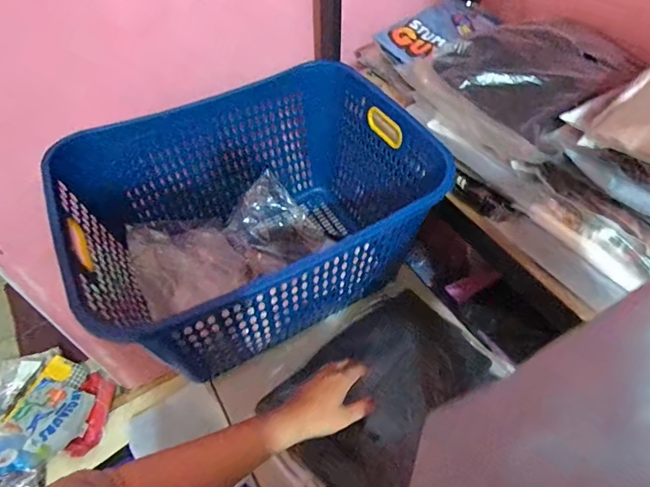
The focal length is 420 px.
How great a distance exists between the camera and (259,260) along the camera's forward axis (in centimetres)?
82.5

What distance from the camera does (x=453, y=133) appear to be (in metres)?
0.72

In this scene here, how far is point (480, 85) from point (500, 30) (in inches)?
4.48

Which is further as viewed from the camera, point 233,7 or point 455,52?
point 233,7

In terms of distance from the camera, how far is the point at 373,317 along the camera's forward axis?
0.76m

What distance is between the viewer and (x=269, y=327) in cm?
64.2

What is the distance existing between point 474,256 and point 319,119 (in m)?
0.71

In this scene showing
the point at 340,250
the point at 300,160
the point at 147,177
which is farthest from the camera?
the point at 300,160

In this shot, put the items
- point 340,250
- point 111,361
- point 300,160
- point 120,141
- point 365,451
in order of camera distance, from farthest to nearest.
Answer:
point 111,361 → point 300,160 → point 120,141 → point 365,451 → point 340,250

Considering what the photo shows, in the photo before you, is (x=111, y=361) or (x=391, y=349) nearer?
(x=391, y=349)

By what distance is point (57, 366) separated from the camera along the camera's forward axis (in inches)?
52.80

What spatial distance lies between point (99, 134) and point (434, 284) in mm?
1045

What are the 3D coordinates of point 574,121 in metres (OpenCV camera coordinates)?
(0.334, -0.163, 0.550)

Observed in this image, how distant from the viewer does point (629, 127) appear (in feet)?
1.58

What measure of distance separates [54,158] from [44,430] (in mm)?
953

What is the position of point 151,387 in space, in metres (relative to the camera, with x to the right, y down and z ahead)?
(-0.578, 0.479, 1.410)

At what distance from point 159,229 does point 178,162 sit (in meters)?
0.14

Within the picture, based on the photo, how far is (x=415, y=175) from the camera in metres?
0.72

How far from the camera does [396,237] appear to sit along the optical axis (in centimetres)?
64.2

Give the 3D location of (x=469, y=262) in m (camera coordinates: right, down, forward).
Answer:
(0.459, 0.060, 1.318)

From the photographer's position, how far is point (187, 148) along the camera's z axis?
0.79 metres

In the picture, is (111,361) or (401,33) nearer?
(401,33)

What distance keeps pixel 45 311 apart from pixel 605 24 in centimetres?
138.8
